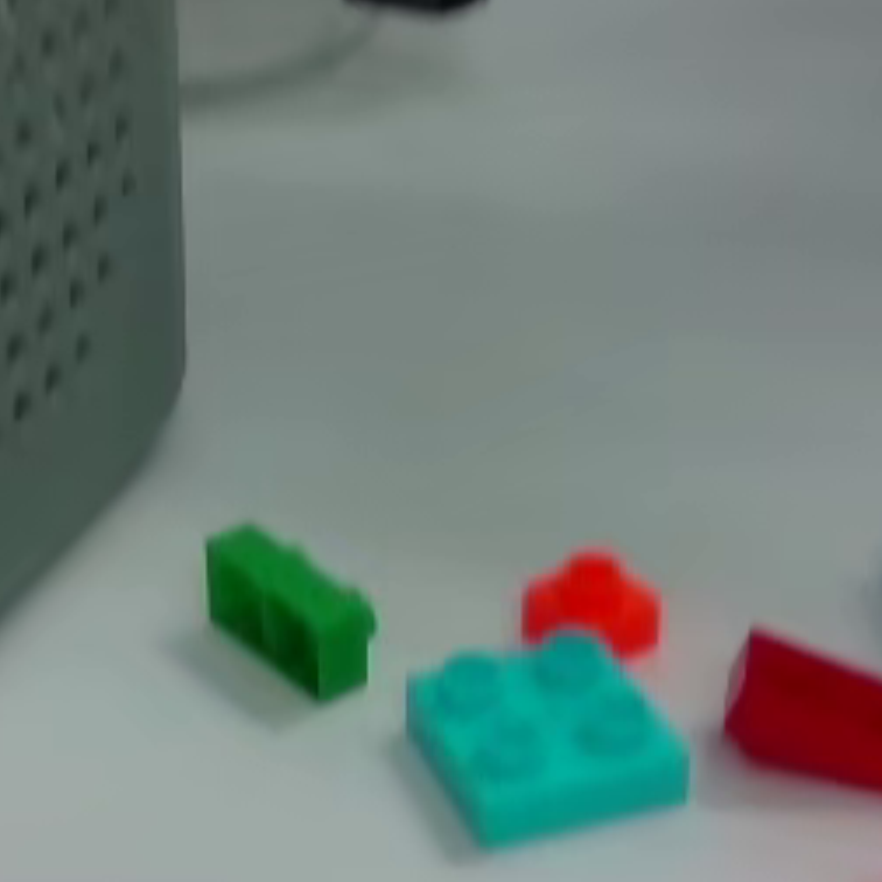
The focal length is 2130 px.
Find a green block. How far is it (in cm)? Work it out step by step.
Position in the image: (271, 600)
Opposite edges: (207, 551), (365, 666)
Span in the image = √((365 − 207)² + (666 − 551)²) = 195 px
True span ≈ 3.3 cm
Distance from the camera = focal length × true span / span in the image = 2130 × 3.3 / 195 = 36.0 cm
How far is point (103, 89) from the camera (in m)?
0.34
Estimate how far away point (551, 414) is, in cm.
40.7
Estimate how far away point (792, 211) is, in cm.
47.7
